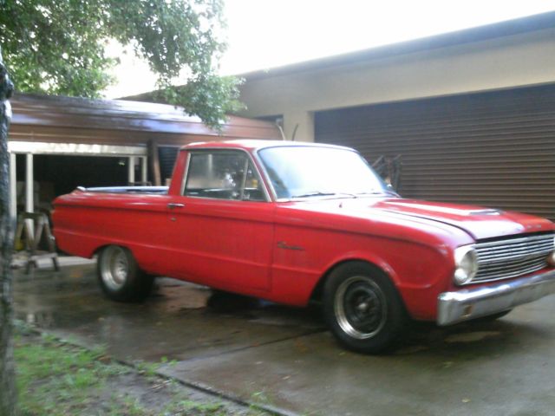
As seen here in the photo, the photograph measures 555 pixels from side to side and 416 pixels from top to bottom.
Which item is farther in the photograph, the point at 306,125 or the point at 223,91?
the point at 306,125

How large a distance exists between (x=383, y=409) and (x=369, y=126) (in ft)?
30.5

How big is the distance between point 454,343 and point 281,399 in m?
2.01

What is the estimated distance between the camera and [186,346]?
17.7 ft

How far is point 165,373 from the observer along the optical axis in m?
4.61

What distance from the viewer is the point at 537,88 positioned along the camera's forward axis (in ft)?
33.4

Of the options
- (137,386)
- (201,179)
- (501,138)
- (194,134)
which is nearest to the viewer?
(137,386)

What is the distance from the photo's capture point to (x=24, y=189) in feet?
38.0

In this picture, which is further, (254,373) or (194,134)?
(194,134)

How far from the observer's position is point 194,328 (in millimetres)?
6043

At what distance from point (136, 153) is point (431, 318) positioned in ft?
27.0

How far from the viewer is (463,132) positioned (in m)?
11.1

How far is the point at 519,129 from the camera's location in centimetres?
1043

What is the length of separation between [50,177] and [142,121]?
9.51 feet

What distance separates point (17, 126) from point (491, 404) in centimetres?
861

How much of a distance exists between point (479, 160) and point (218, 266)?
21.5 feet

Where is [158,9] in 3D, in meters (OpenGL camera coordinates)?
(-1.80, 3.01, -9.52)

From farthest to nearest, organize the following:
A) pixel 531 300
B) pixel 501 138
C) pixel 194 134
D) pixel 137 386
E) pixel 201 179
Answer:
pixel 194 134, pixel 501 138, pixel 201 179, pixel 531 300, pixel 137 386

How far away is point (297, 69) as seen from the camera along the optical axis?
13250 mm

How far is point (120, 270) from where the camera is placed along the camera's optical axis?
741 cm

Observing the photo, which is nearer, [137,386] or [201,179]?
[137,386]

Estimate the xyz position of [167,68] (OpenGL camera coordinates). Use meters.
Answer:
(-1.86, 2.36, -10.67)

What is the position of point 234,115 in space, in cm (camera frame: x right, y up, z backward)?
(-95, 204, -1391)
